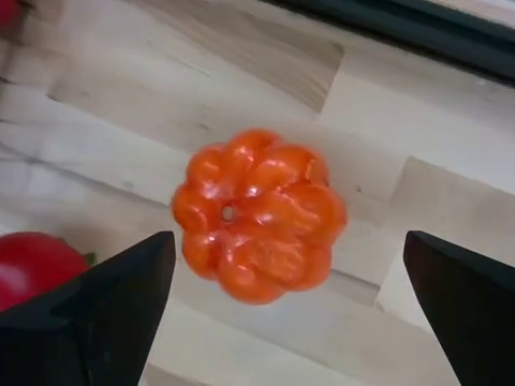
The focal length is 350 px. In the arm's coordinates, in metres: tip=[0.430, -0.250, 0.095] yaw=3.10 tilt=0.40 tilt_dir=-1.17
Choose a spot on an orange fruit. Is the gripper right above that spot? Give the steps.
Orange fruit: pixel (259, 214)
Going straight down, the gripper lands at: (305, 236)
Error right in the picture ≈ -0.018 m
Error up in the picture ≈ 0.008 m
Picture right, in the arm's axes = (cos(yaw), sin(yaw)) = (cos(3.10), sin(3.10)) = (-0.999, 0.042)
Picture up, in the arm's axes = (-sin(yaw), cos(yaw)) = (-0.042, -0.999)
Move = error right × picture right + error up × picture up = -0.018 × (-0.999, 0.042) + 0.008 × (-0.042, -0.999) = (0.018, -0.009) m
New position = tip + move = (0.430, -0.250) + (0.018, -0.009) = (0.448, -0.259) m
Length of the move = √(0.018² + (-0.009)²) = 0.02012 m
Lined up (within 0.02 m)? 0.02012 ≥ 0.02, so no
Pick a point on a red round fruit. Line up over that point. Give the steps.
Red round fruit: pixel (3, 276)
Going straight down, the gripper lands at: (305, 236)
Error right in the picture ≈ -0.143 m
Error up in the picture ≈ -0.023 m
Picture right, in the arm's axes = (cos(yaw), sin(yaw)) = (cos(3.10), sin(3.10)) = (-0.999, 0.042)
Picture up, in the arm's axes = (-sin(yaw), cos(yaw)) = (-0.042, -0.999)
Move = error right × picture right + error up × picture up = -0.143 × (-0.999, 0.042) + (-0.023) × (-0.042, -0.999) = (0.144, 0.017) m
New position = tip + move = (0.430, -0.250) + (0.144, 0.017) = (0.574, -0.233) m
Length of the move = √(0.144² + 0.017²) = 0.145 m
Lined up before moving (within 0.02 m)? 0.145 ≥ 0.02, so no
